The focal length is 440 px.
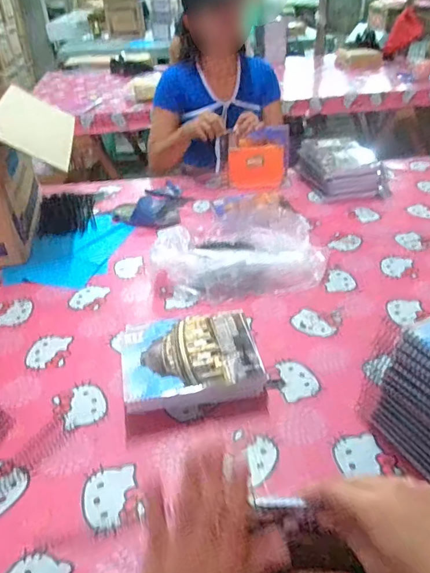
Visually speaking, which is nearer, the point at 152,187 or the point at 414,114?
the point at 152,187

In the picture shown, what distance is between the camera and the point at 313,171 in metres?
1.241

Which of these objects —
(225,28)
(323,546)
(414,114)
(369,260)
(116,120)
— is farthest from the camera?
(414,114)

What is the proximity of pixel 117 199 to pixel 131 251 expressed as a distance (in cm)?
28.1

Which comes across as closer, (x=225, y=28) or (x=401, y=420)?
(x=401, y=420)

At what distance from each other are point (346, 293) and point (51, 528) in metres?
0.633

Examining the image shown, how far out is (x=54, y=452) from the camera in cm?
60.0

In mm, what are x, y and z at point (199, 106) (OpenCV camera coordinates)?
(-48, -574, 1405)

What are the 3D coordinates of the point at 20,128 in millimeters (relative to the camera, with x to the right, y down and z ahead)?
(-403, -328, 916)

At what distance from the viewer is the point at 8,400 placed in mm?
670

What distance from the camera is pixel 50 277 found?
3.130 feet

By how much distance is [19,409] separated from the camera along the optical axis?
657 millimetres

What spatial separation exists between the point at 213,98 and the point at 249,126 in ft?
0.742

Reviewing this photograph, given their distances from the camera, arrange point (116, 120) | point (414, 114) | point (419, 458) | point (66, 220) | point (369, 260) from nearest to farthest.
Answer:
point (419, 458) < point (369, 260) < point (66, 220) < point (116, 120) < point (414, 114)

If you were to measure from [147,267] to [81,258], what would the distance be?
0.171 m

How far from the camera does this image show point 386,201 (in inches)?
47.00

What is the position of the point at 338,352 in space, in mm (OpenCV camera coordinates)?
(204, 108, 734)

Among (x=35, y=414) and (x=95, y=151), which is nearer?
(x=35, y=414)

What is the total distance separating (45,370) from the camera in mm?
728

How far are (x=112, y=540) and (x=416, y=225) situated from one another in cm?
95.1

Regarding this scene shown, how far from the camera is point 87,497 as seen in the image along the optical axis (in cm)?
54.6

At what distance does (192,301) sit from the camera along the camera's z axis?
34.11 inches

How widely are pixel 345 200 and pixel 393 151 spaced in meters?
1.669
